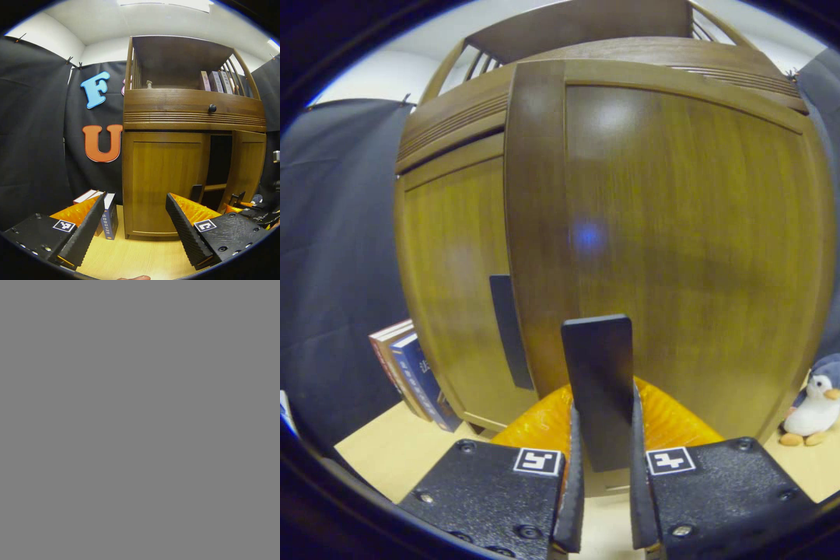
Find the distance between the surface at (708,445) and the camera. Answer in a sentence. It's 5.2 centimeters away.
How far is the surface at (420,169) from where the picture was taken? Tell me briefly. Close to 28.3 centimeters.
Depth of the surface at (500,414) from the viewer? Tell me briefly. About 35.9 centimeters.
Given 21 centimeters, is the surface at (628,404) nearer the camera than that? yes
